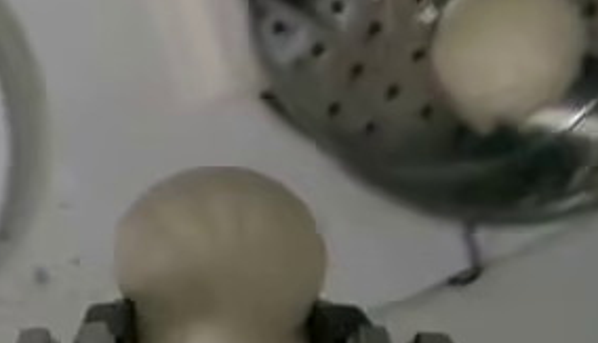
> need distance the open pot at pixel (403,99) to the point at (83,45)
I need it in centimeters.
22.3 cm
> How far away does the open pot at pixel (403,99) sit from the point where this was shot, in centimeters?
39.0 cm
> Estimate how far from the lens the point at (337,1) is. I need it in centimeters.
36.4 cm
